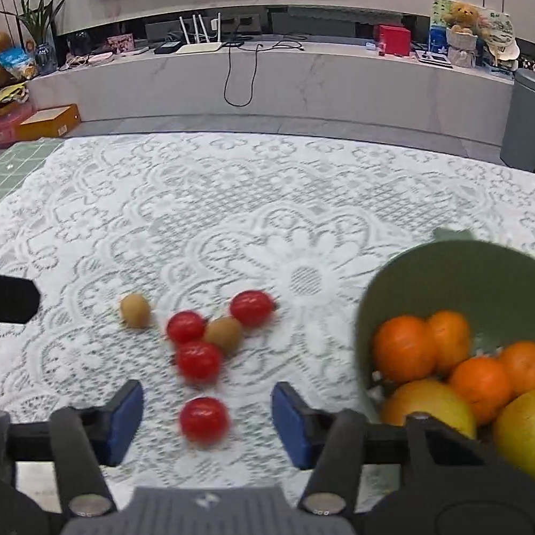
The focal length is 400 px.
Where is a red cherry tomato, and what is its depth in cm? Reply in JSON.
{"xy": [203, 418], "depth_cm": 23.9}
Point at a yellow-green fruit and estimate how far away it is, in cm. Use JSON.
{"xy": [429, 396], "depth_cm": 18.8}
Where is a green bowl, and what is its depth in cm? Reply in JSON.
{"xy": [509, 295], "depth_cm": 23.2}
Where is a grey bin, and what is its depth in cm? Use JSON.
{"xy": [533, 150], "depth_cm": 108.2}
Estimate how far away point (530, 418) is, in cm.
16.5
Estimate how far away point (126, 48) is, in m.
1.784
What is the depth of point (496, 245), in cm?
22.6
